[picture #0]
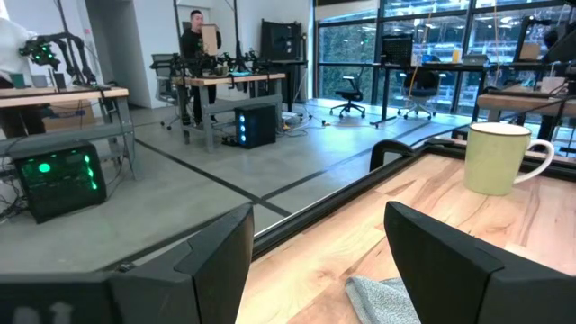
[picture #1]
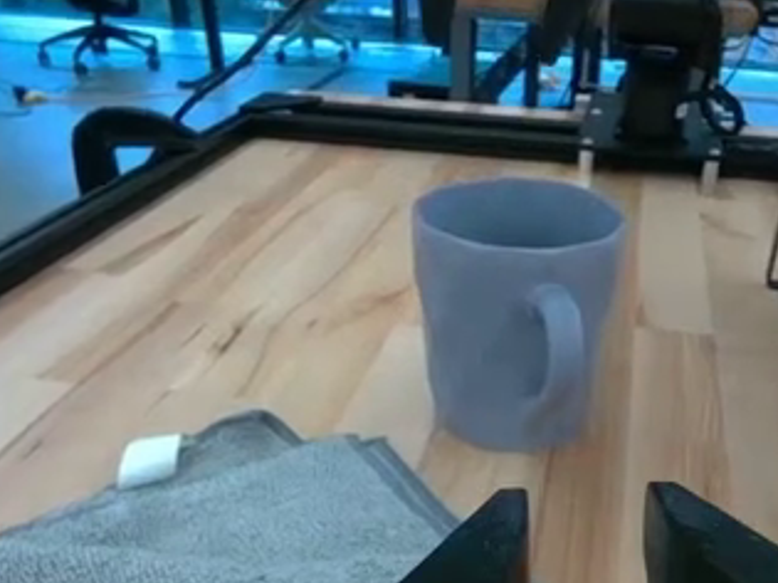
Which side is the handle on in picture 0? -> right
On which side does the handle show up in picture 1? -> right
